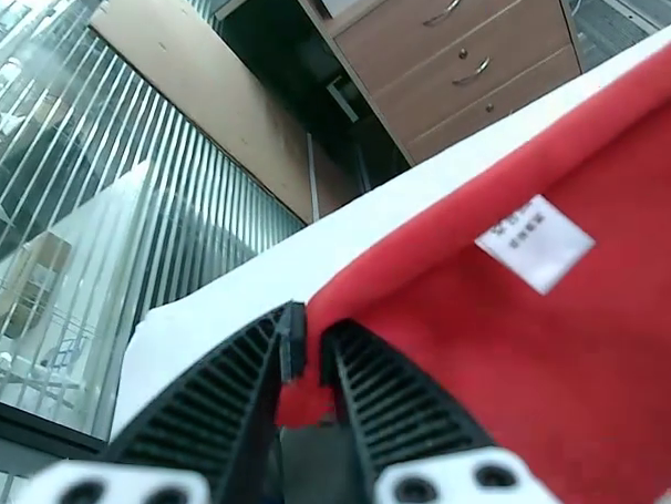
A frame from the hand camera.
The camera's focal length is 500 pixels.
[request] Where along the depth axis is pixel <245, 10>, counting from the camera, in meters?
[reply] Along the camera's viewing axis, pixel <245, 10> is 1.759 meters out.
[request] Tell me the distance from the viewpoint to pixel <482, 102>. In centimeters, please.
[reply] The camera sees pixel <482, 102> at a depth of 145.5 centimeters.
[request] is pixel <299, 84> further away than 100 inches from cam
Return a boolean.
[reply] false
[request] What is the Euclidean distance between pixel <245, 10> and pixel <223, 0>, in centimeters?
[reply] The distance of pixel <245, 10> from pixel <223, 0> is about 8.9 centimeters.
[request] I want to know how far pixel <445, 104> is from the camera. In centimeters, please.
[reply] In this image, the depth of pixel <445, 104> is roughly 144.9 centimeters.
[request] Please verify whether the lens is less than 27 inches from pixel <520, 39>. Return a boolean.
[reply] false
